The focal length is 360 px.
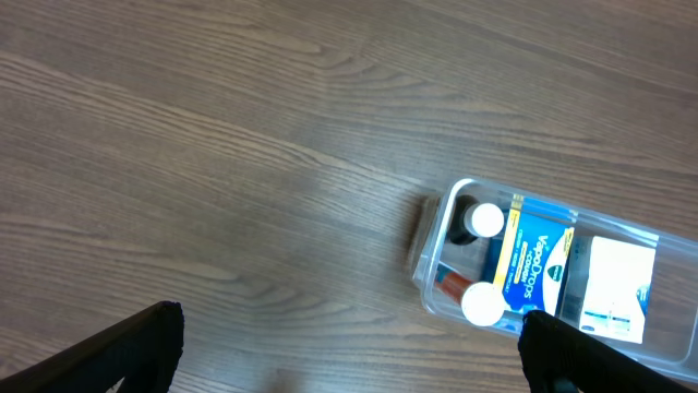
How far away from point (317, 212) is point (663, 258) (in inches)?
17.46

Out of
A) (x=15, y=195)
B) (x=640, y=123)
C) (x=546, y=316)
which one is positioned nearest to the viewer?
(x=546, y=316)

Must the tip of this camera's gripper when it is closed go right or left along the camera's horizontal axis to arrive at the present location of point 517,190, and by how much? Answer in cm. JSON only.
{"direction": "right", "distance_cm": 16.3}

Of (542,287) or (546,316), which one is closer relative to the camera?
(546,316)

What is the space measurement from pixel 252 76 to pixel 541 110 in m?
0.356

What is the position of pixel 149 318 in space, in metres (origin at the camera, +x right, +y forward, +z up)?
(-0.046, 0.081, -0.028)

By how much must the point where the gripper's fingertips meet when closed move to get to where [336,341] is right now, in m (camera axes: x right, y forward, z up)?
(-0.017, 0.308, -0.130)

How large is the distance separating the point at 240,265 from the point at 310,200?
10.7cm

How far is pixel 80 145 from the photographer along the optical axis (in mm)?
386

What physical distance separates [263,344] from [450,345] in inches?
8.55

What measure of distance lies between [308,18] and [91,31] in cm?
24.4

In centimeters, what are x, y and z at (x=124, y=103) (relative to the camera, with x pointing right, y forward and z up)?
(-25.5, 39.3, 10.6)

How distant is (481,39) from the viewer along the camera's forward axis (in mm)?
440

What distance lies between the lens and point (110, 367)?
68 mm

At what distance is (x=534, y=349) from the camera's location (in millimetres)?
88

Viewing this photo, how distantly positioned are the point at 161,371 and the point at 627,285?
1.549 ft

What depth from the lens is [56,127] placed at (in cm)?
38.5

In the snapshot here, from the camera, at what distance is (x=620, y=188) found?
44.7 cm

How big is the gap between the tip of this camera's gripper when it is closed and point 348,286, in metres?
0.320

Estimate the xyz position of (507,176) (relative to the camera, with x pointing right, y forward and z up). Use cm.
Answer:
(19.1, 43.4, 2.6)

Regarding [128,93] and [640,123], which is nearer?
[128,93]

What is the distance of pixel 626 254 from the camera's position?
15.47 inches

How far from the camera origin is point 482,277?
0.422 metres

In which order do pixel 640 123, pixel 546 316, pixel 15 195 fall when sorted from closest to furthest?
pixel 546 316 < pixel 15 195 < pixel 640 123

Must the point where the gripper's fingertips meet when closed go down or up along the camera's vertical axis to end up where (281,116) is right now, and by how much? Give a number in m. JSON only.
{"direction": "up", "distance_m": 0.128}

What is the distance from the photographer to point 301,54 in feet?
1.365
